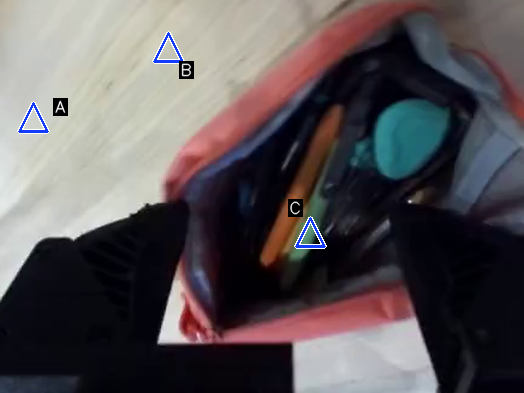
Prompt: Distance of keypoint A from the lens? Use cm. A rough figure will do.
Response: 35 centimeters

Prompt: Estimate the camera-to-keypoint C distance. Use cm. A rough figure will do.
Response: 24 centimeters

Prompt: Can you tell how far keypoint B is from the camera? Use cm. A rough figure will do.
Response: 26 centimeters

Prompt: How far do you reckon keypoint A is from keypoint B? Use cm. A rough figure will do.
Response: 15 centimeters

